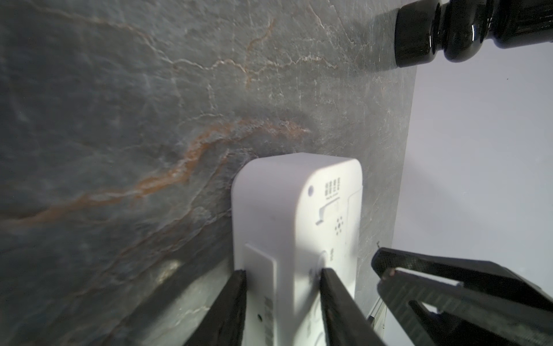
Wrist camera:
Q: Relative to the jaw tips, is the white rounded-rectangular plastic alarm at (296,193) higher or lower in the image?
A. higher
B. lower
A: A.
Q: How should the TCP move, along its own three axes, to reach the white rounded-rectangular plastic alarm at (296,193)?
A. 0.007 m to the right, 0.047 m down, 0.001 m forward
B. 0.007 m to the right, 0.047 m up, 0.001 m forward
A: B.
